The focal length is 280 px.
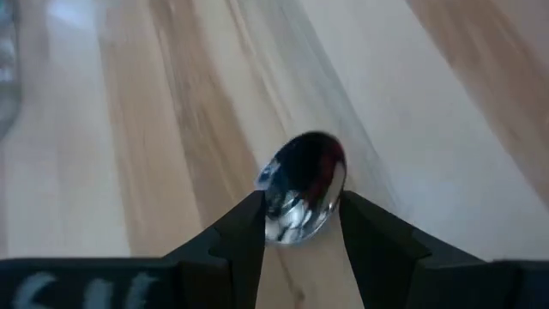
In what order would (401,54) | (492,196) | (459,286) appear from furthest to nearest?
(401,54) > (492,196) > (459,286)

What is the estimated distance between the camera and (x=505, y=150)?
3.85 inches

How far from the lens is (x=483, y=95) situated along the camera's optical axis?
0.104 meters

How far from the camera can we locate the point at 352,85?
11.9cm

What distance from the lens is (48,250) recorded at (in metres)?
0.142

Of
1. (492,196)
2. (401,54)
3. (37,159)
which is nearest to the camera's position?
(492,196)

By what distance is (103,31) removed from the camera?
172 mm

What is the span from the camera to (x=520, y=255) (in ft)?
0.294

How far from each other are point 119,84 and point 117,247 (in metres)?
0.089

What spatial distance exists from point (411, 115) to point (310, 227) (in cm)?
5.9

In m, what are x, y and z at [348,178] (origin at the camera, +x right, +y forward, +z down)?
(0.028, 0.111, 0.009)

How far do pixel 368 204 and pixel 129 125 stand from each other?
127 millimetres

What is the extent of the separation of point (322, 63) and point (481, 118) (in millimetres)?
67

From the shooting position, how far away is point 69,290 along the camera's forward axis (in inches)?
1.37

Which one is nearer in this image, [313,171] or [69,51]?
[313,171]

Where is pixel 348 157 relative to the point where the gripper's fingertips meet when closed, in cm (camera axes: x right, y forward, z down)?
(1.8, 0.3, -1.8)

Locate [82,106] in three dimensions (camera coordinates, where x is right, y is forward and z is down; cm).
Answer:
(-11.4, 16.1, -2.9)

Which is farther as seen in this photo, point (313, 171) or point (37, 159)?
point (37, 159)

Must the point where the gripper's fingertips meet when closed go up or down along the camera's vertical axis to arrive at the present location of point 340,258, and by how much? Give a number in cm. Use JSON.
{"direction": "down", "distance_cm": 1.9}

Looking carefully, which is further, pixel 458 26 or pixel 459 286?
pixel 458 26

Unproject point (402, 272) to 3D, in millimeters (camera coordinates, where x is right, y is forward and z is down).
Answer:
(28, 62, 26)

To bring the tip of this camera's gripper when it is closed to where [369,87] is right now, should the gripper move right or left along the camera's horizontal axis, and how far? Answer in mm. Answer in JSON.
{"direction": "right", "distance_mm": 28}

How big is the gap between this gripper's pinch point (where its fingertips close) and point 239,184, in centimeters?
3.1

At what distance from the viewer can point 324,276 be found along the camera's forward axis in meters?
0.103

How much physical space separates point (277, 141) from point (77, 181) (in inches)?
4.44

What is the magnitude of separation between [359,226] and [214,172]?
70 mm

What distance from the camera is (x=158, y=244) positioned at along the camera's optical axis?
0.413 feet
